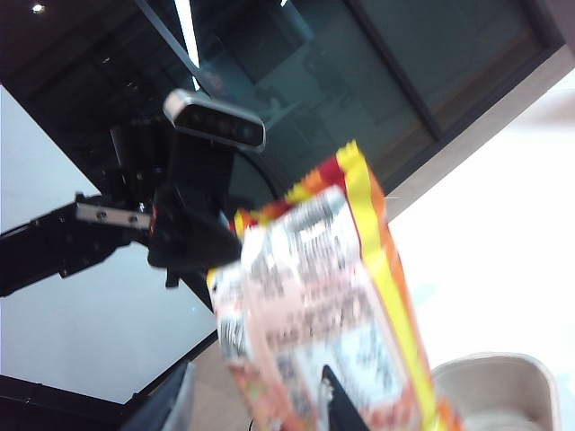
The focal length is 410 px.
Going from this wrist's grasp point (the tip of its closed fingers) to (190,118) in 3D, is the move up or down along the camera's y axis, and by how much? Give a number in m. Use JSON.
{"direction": "up", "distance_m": 0.108}

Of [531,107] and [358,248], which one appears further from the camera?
[531,107]

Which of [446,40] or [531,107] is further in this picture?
[446,40]

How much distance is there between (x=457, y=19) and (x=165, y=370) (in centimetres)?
292.6

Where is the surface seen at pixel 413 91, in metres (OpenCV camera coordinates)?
(0.866, -0.881, 2.933)

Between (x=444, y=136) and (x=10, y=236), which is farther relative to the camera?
(x=444, y=136)

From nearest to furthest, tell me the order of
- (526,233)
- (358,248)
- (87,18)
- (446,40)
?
1. (358,248)
2. (526,233)
3. (87,18)
4. (446,40)

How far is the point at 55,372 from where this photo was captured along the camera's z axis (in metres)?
1.029

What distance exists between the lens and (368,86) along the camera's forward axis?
113.63 inches

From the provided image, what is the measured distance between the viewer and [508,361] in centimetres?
31.2

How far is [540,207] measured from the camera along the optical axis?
510 millimetres

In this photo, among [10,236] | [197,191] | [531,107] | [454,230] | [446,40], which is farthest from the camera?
[446,40]

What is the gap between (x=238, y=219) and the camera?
24.8 cm

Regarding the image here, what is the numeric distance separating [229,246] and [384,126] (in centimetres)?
287.9

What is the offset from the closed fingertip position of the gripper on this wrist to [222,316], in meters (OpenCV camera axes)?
(-0.033, 0.024, 0.149)

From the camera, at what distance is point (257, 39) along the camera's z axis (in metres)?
2.713

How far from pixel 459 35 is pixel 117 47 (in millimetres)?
2304

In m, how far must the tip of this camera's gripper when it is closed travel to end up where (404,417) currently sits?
0.126

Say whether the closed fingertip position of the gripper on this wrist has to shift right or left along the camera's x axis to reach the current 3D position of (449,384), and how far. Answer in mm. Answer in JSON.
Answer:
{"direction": "right", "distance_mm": 137}

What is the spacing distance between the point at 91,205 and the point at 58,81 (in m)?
2.717

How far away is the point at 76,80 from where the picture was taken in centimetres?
254.6

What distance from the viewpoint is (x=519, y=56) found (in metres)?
2.994

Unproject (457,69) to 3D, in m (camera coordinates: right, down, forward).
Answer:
(1.184, -1.038, 2.945)

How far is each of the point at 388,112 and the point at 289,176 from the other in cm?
84.7

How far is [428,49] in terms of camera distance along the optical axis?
2.884 m

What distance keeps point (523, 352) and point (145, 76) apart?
8.879ft

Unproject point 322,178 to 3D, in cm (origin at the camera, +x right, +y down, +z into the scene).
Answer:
(1.3, -1.6, 18.0)
